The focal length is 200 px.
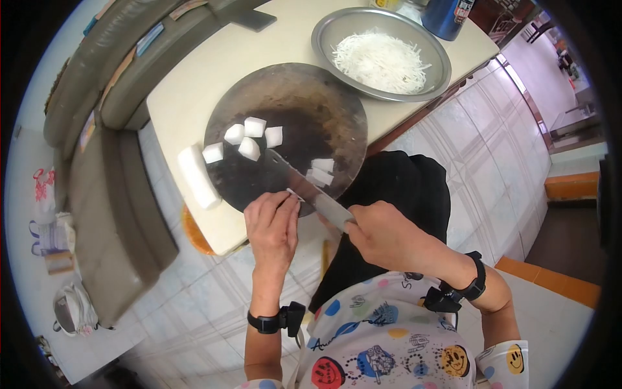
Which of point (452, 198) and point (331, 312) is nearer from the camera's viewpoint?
point (331, 312)

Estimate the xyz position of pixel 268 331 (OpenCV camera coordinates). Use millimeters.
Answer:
(-71, 218, 290)

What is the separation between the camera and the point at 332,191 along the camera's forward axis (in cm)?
32.1

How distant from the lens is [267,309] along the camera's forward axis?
11.53 inches

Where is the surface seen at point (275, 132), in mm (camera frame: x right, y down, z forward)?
(-58, -124, 319)

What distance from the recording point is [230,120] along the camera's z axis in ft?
1.110

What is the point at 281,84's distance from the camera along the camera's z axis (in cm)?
33.0

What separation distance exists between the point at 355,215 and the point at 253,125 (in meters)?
0.229

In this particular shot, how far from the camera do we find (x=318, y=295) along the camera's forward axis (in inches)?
16.96

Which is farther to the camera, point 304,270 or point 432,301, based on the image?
point 304,270

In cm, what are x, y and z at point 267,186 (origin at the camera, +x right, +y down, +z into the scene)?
(-7.0, -3.1, 33.0)

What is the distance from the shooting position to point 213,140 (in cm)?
34.5

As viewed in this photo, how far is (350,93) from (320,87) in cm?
5.6

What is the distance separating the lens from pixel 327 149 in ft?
1.053

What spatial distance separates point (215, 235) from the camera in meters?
0.381

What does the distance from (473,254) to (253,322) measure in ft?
1.185

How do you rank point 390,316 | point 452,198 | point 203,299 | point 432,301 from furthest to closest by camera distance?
point 203,299
point 452,198
point 390,316
point 432,301

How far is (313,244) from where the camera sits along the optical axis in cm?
83.1

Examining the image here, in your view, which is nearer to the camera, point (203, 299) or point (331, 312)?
point (331, 312)

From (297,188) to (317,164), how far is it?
0.162ft

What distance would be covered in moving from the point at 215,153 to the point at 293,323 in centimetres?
34.2

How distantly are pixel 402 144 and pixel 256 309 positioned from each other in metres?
0.831

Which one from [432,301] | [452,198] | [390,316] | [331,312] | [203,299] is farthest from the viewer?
[203,299]
